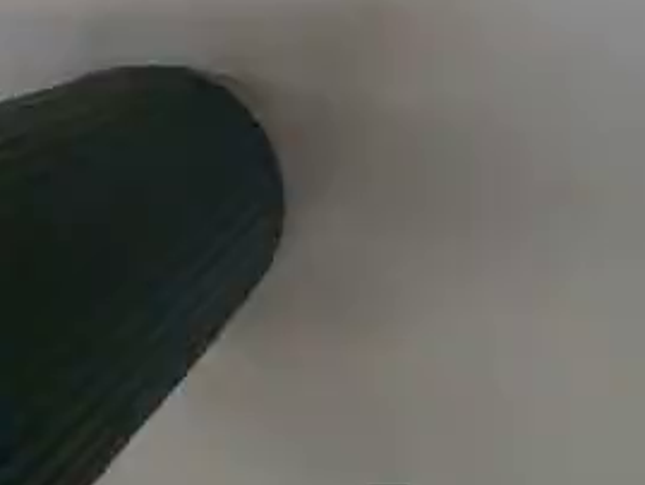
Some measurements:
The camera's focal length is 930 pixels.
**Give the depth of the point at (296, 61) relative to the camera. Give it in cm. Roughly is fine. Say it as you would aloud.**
thirty centimetres

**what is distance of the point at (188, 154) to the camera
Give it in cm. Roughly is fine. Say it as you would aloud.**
twenty-five centimetres

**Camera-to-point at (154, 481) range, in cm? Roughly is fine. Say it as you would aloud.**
thirty-six centimetres

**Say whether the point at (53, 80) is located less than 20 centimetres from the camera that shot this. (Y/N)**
N

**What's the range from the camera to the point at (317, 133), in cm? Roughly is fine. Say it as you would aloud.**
thirty-one centimetres

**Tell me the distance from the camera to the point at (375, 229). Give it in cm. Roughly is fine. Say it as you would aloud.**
thirty-one centimetres

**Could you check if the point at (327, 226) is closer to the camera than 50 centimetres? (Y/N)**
Y

